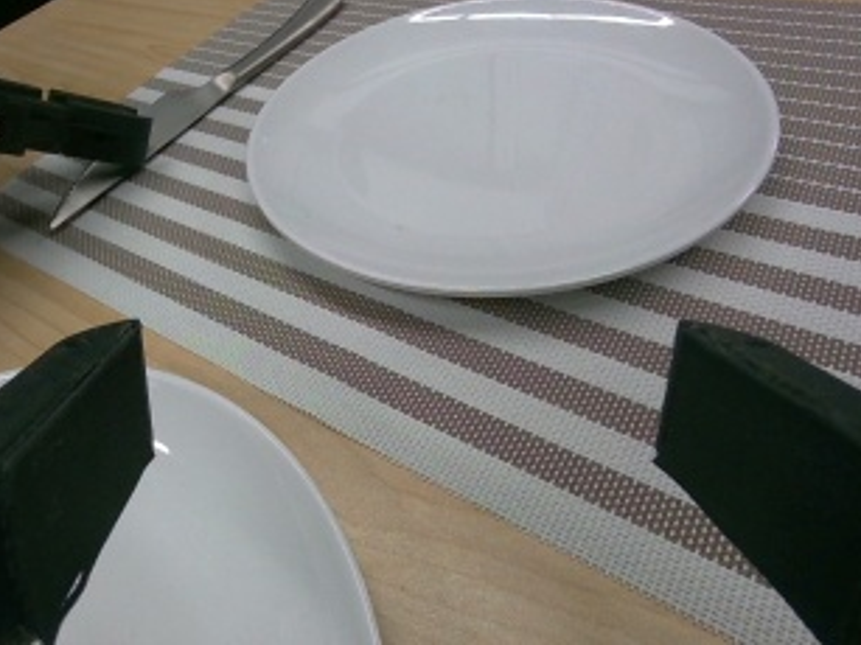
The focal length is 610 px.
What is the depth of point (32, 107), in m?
0.245
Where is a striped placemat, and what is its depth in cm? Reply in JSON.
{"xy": [500, 391], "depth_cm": 18.0}
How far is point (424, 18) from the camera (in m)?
0.308
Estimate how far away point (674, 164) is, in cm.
22.1
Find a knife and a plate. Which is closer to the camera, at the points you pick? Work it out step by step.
Knife: at (178, 110), depth ≈ 31.7 cm
Plate: at (525, 138), depth ≈ 25.1 cm
Depths: 25.1 < 31.7
Closer to the camera: plate
